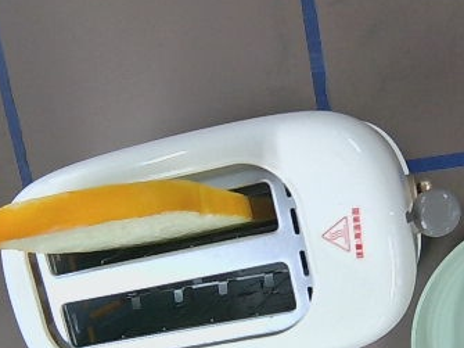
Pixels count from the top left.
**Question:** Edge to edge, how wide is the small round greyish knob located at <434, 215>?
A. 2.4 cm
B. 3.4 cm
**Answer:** A

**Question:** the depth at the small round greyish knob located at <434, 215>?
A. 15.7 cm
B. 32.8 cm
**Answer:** B

